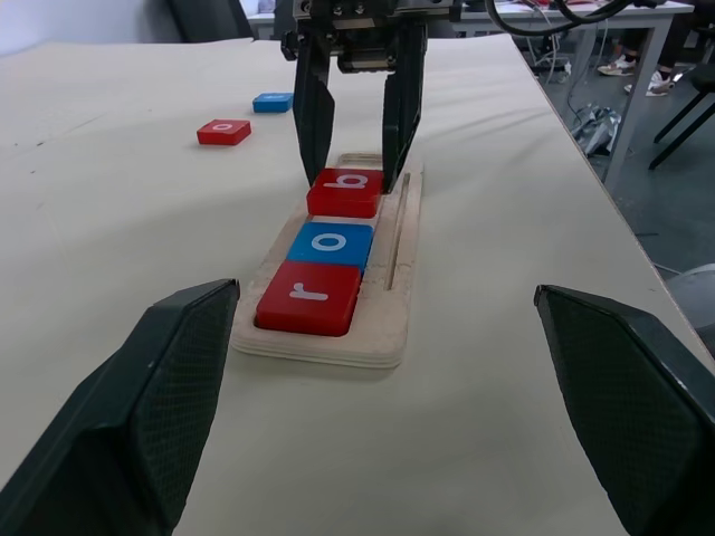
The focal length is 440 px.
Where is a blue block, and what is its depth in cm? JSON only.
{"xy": [321, 242], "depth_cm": 17.5}
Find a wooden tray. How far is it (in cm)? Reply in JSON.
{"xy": [373, 343], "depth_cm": 13.5}
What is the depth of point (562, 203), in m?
0.231
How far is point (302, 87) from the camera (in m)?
0.210
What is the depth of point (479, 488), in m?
0.102
